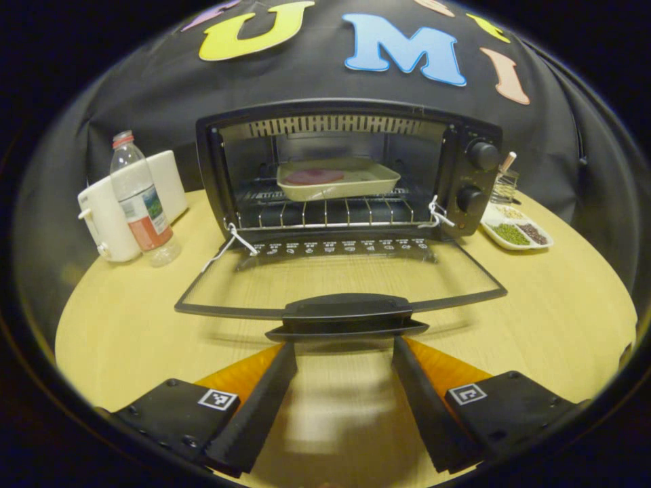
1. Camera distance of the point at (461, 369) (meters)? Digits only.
0.078
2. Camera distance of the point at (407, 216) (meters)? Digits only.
0.265
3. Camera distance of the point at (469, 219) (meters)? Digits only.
0.234
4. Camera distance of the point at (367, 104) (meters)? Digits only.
0.168
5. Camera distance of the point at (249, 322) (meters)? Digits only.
0.185
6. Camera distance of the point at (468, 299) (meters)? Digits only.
0.138
